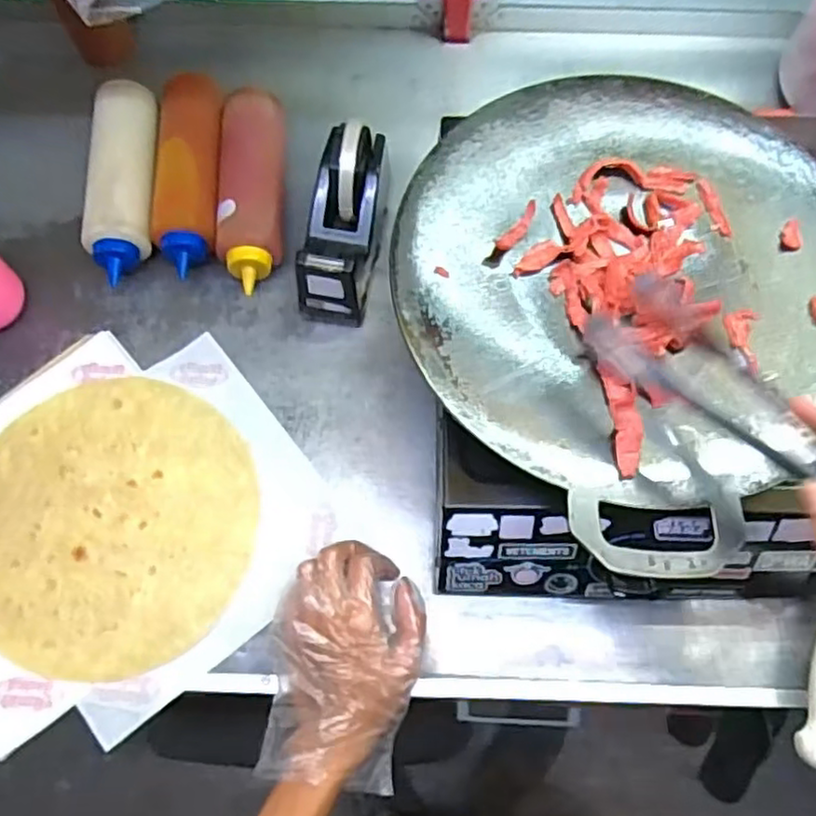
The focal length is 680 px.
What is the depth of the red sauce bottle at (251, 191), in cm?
66.1
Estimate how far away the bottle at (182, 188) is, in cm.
67.0
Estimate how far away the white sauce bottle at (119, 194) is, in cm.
65.9
